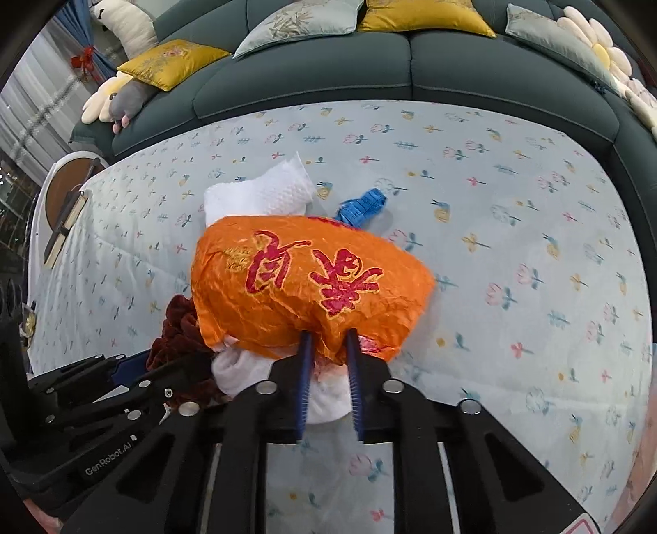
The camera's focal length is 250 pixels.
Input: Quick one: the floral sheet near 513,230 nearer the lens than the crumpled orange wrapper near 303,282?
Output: no
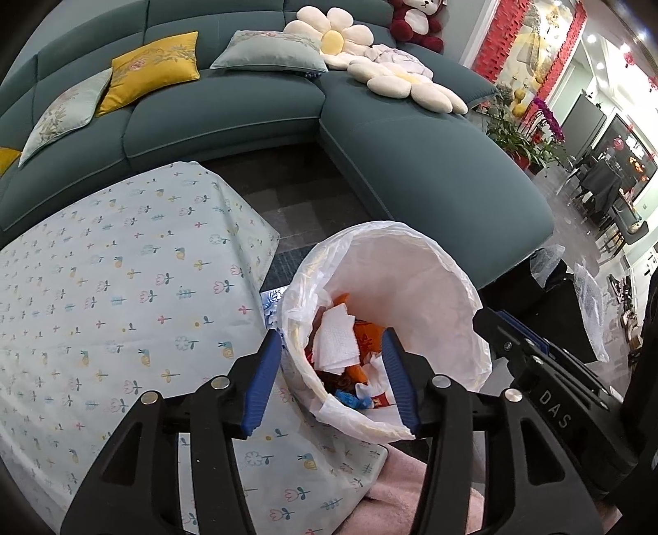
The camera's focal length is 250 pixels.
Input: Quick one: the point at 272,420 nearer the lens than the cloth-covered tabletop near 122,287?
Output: yes
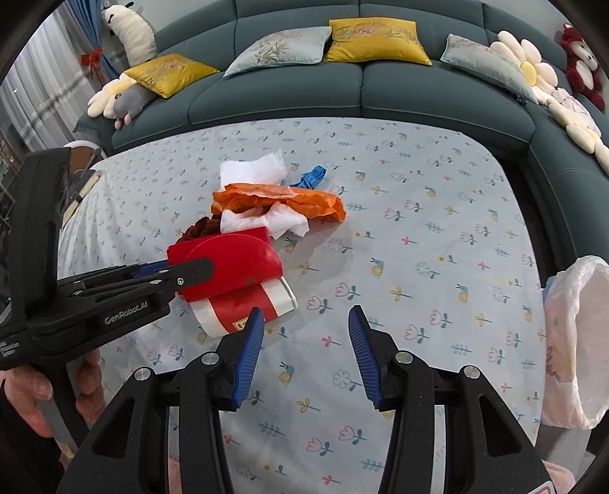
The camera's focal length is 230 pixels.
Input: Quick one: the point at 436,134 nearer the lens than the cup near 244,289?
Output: no
